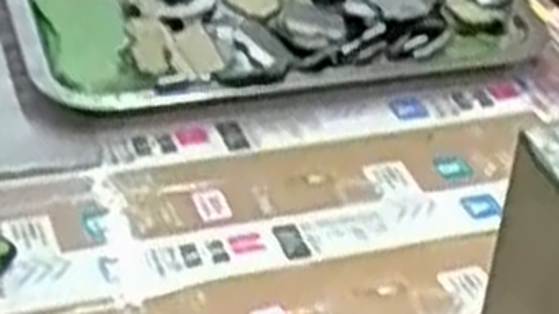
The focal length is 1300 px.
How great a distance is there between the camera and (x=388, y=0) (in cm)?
76.3

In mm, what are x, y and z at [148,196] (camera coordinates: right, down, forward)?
(-66, 20, 658)

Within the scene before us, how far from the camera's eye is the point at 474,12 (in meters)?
0.79

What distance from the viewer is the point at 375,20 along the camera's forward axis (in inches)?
29.75

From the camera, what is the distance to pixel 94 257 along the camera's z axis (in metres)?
0.62

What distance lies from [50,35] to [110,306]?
0.725 ft

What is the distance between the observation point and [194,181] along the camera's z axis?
0.68 meters

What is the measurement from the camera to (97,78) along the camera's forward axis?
736 mm

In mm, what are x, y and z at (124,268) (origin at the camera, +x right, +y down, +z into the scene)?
(-74, 53, 618)

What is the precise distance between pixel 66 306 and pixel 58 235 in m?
0.04

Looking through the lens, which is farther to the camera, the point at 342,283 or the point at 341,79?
the point at 341,79

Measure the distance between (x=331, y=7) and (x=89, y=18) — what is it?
14.4cm

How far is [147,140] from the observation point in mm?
696

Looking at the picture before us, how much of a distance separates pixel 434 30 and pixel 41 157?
0.790 feet

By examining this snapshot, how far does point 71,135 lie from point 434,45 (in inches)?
8.55

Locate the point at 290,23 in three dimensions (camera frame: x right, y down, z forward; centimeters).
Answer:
(0.6, -7.7, 76.0)

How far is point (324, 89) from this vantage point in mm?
736

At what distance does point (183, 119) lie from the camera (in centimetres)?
71.1

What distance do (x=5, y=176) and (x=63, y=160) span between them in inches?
1.29
